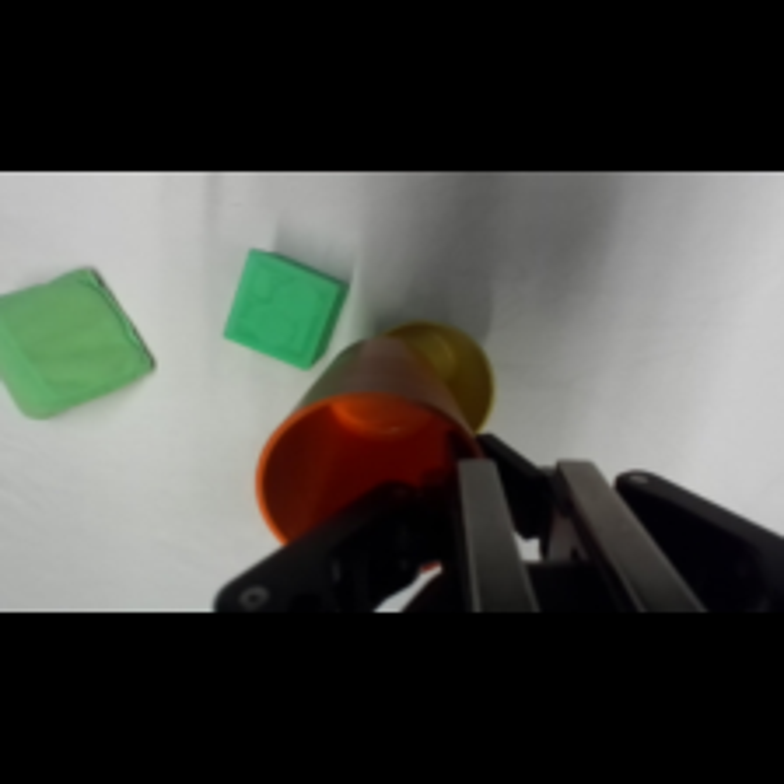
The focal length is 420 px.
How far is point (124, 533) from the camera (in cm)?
35.0
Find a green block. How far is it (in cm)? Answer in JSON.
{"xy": [285, 309], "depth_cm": 25.0}
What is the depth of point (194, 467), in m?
0.334
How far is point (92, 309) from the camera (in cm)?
28.9
